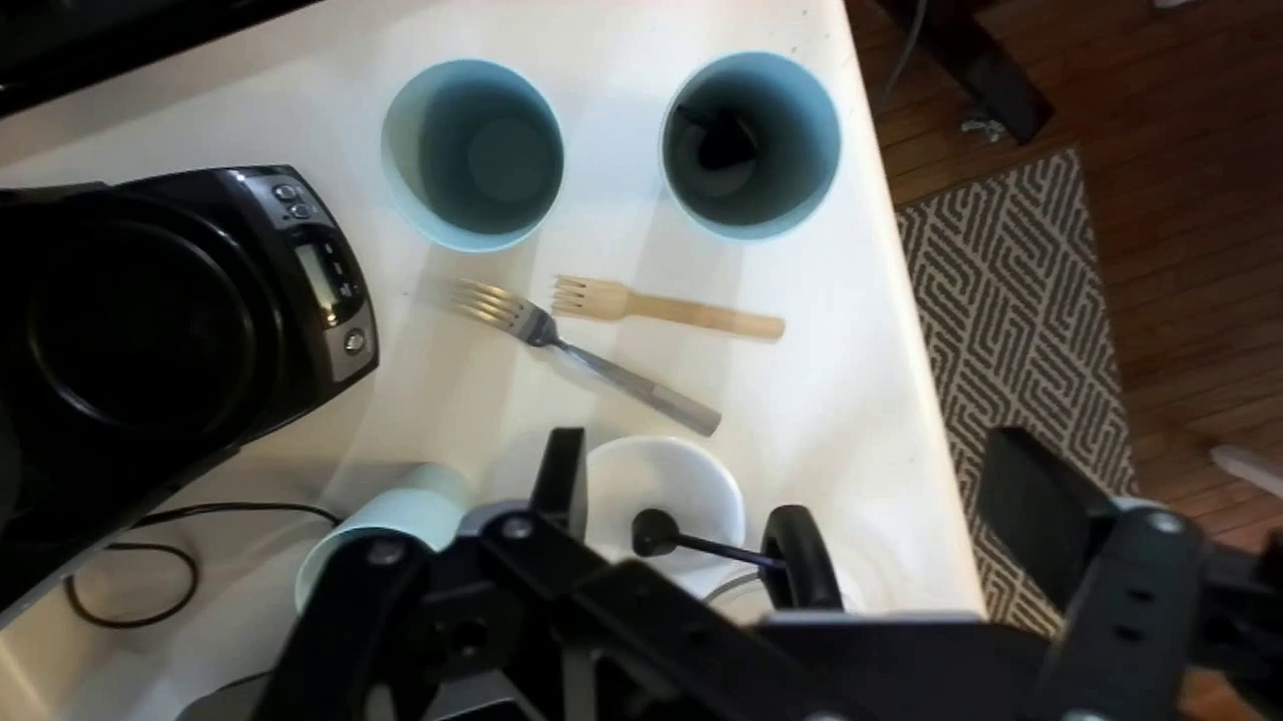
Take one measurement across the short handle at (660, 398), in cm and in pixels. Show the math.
Physical span ≈ 12.1 cm
Edges: (559, 348), (717, 427)
Span in the image = √((717 − 559)² + (427 − 348)²) = 177 px
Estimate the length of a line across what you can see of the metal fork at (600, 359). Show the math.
Physical span ≈ 20.1 cm
Edges: (452, 285), (720, 420)
Span in the image = √((720 − 452)² + (420 − 285)²) = 300 px
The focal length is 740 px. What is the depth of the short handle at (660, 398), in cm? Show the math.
Depth = focal length × physical span ÷ span in the image = 740 × 12.1 ÷ 177 = 50.6 cm
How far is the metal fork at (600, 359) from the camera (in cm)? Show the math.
Depth = focal length × physical span ÷ span in the image = 740 × 20.1 ÷ 300 = 49.6 cm
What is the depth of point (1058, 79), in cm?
137.7
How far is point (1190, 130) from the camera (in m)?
1.412
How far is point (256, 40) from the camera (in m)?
0.448
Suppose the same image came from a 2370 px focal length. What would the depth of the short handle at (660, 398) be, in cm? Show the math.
Depth = focal length × physical span ÷ span in the image = 2370 × 12.1 ÷ 177 = 162.0 cm
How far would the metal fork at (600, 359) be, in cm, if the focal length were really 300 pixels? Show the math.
Depth = focal length × physical span ÷ span in the image = 300 × 20.1 ÷ 300 = 20.1 cm
